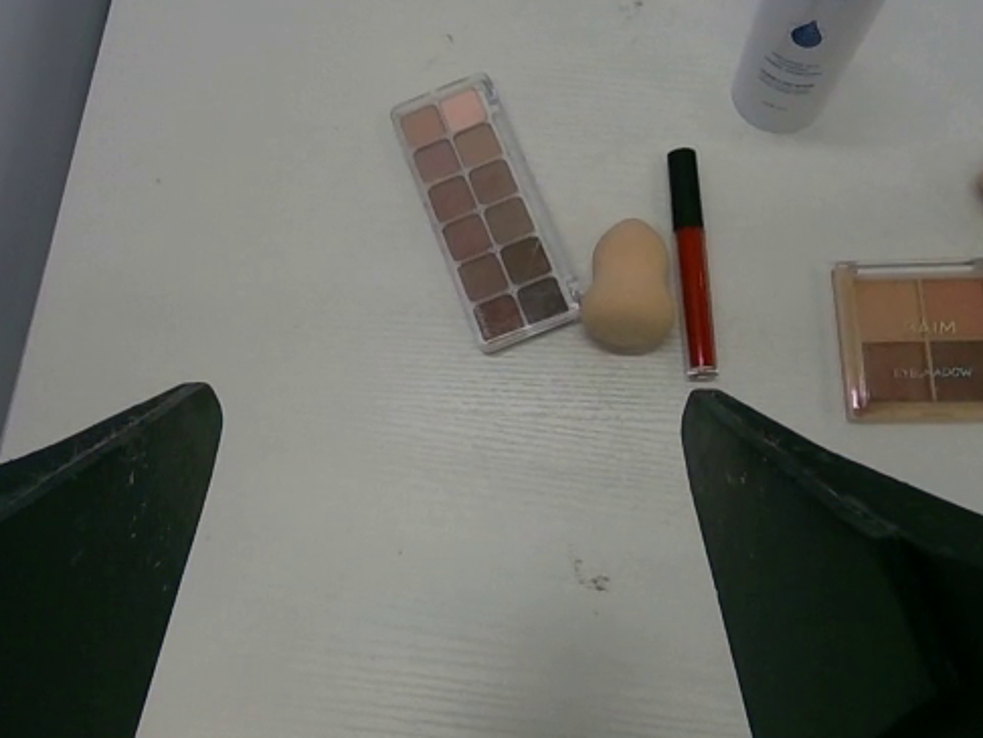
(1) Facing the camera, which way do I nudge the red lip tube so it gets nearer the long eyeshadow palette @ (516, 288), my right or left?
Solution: Right
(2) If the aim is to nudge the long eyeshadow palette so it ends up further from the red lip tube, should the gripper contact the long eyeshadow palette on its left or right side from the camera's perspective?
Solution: Right
